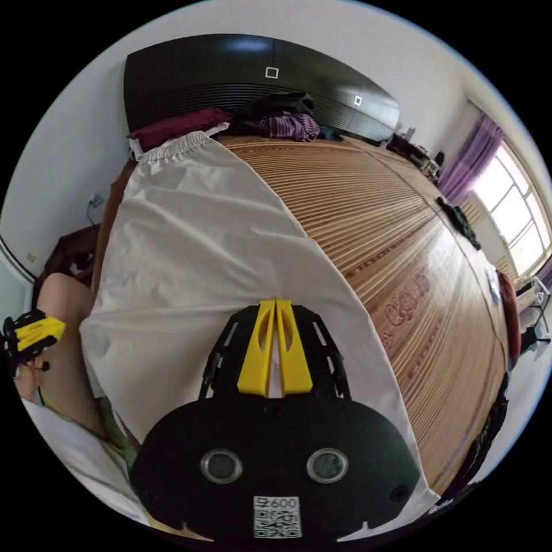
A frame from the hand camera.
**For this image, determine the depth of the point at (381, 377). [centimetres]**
28.2 cm.

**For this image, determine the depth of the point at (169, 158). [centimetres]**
46.0 cm.

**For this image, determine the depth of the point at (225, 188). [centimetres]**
42.4 cm.

